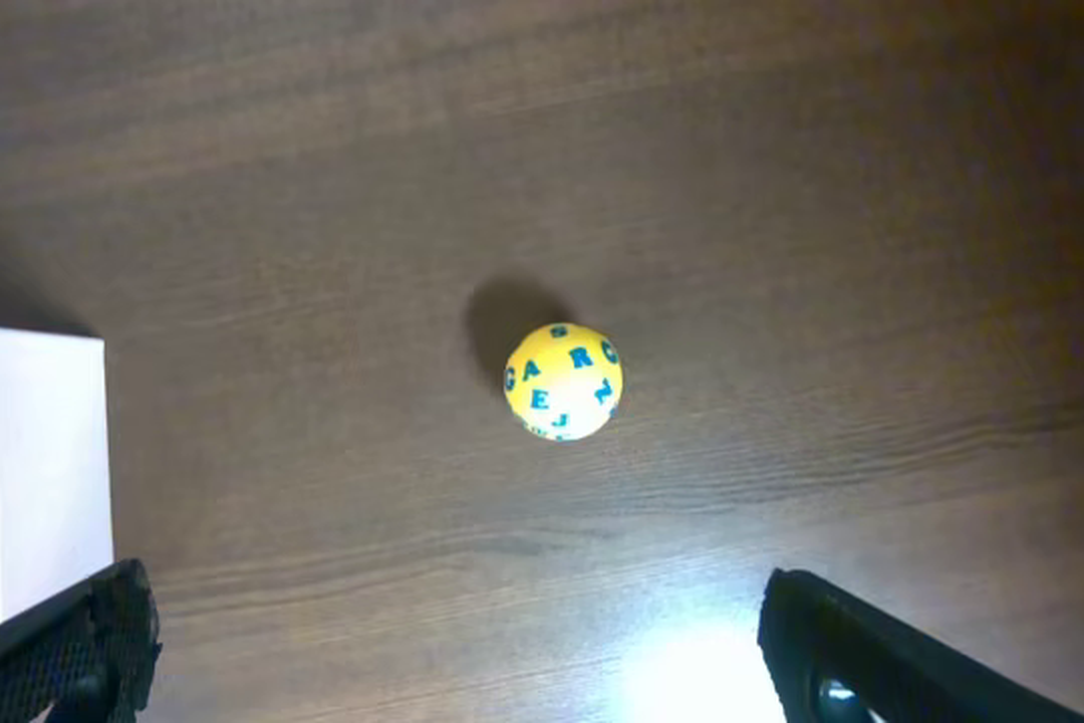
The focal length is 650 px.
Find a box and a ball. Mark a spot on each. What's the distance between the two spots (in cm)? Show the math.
Box: at (43, 368), depth ≈ 32.5 cm
Ball: at (565, 362), depth ≈ 34.3 cm
Difference in the image plane ≈ 26.5 cm
Depth difference = 34.3 - 32.5 = 1.8 cm
Distance = √(difference in the image plane² + depth difference²) = √(26.5² + 1.8²) = 26.6 cm
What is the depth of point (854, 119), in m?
0.421
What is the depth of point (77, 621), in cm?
7.5
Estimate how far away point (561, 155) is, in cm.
41.3
